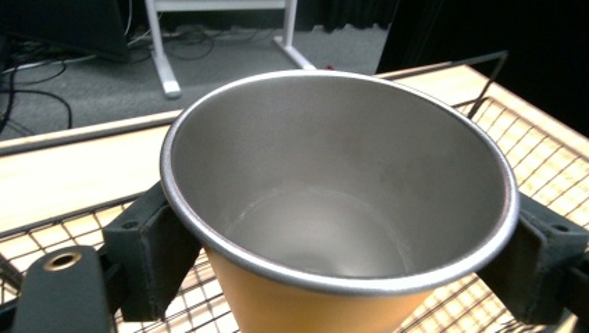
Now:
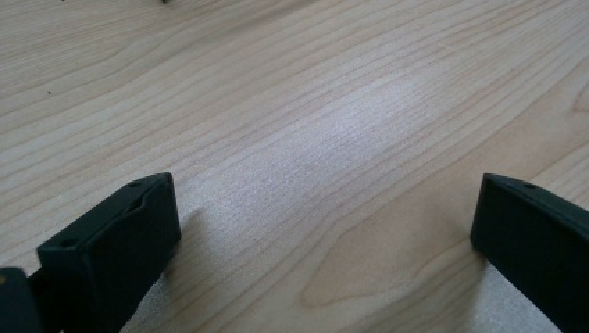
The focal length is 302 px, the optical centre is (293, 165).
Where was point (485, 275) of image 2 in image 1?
out of view
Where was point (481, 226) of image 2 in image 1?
on the gripper
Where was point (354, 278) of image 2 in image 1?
out of view
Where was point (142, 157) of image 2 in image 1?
out of view
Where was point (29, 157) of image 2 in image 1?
out of view
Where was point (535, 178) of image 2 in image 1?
out of view
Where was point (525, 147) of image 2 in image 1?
out of view
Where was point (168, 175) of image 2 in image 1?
on the gripper
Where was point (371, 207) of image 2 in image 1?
out of view
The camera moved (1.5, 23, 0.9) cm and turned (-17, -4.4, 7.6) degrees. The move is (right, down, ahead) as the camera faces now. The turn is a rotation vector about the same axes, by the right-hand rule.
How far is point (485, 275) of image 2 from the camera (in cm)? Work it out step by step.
Match in image 1: out of view, so can't triangulate
Depth by eye ~ 9.1 cm
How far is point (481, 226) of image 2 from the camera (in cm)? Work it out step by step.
Match in image 1: it moves with the camera, so can't triangulate
Depth by eye ~ 8.2 cm
